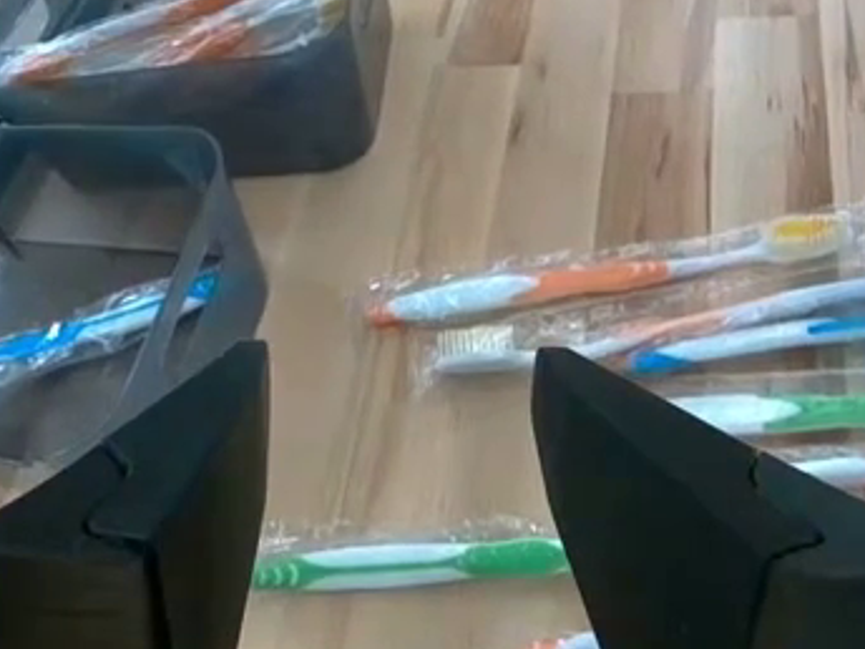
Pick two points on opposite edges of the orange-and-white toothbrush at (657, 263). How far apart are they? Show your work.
Physical size ≈ 18.5 cm
Edges: (370, 318), (844, 229)
Apparent size = √((844 - 370)² + (318 - 229)²) = 482 px
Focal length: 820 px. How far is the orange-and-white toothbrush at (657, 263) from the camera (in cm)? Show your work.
Depth = focal length · physical size / apparent size = 820 · 18.5 / 482 = 31.5 cm
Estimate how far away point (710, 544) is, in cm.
6.6
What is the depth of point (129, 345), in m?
0.364
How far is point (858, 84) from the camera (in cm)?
34.6
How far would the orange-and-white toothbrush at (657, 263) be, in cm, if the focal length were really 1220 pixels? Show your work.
Depth = focal length · physical size / apparent size = 1220 · 18.5 / 482 = 46.8 cm
